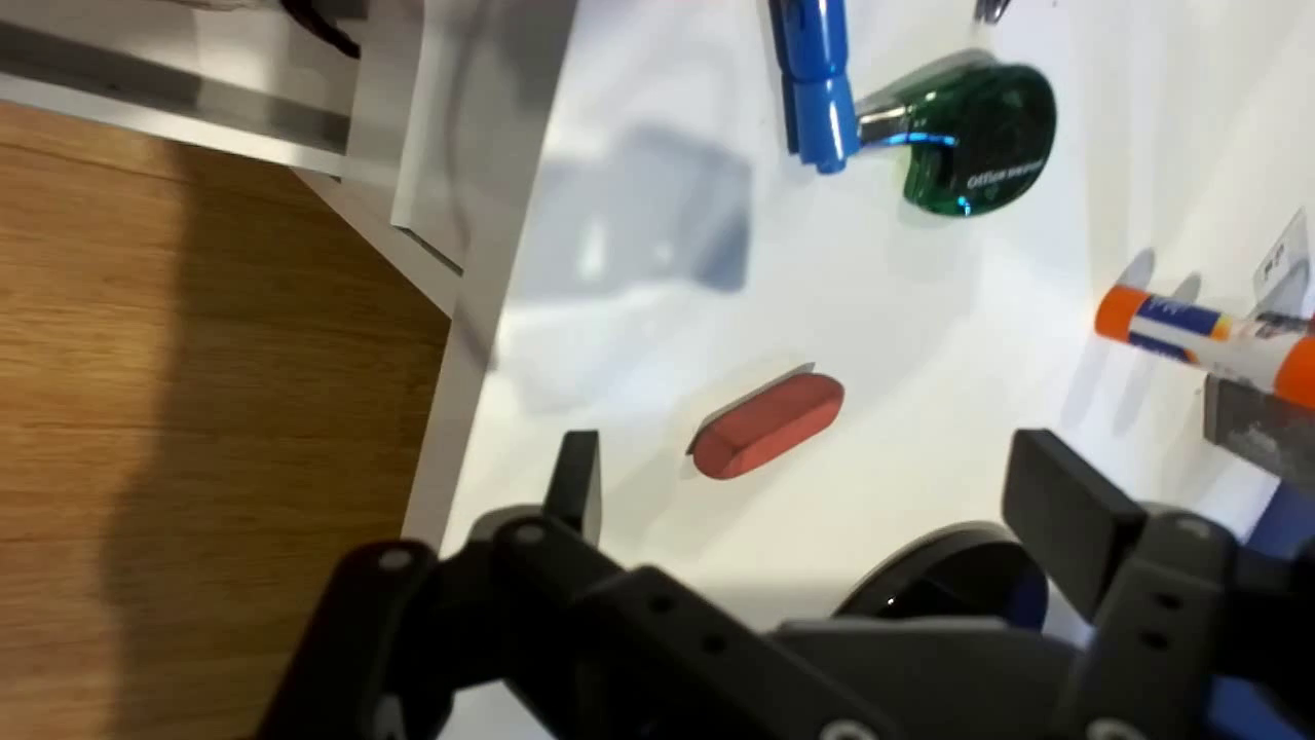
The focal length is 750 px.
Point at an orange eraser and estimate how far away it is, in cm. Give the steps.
Pixel: (767, 427)
Endpoints: (693, 464), (840, 382)
Size in pixels = sqrt((840 - 693)^2 + (464 - 382)^2) = 168 px
Actual size: about 6.2 cm
Distance = focal length * actual size / size in pixels = 750 * 6.2 / 168 = 27.7 cm
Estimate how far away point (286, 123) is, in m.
0.479
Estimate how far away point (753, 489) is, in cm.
28.7
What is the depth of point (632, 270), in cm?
21.9
